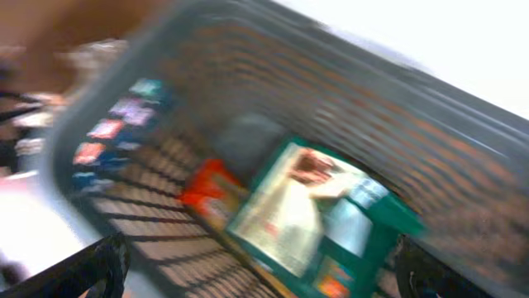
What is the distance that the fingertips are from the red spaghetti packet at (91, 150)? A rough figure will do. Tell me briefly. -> Estimated at 29 centimetres.
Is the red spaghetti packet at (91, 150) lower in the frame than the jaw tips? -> No.
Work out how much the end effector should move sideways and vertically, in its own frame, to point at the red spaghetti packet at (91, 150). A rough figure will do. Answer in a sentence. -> You'd move 20 centimetres left and 6 centimetres down.
